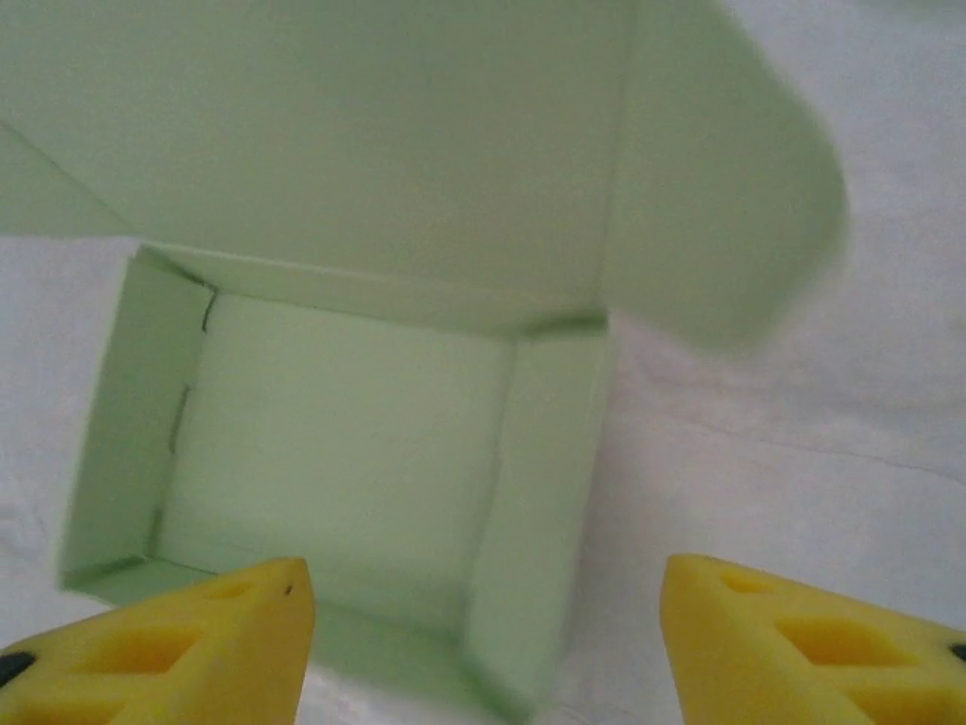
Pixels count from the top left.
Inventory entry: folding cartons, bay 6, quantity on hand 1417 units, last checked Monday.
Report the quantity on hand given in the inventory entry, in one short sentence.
The quantity on hand is 1417 units.
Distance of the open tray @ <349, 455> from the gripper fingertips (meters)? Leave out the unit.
0.122
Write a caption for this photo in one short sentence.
An empty green box sits with its lid open beneath a robot gripper.
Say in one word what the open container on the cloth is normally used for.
Storage
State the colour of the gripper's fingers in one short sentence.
The gripper's fingers are yellow.
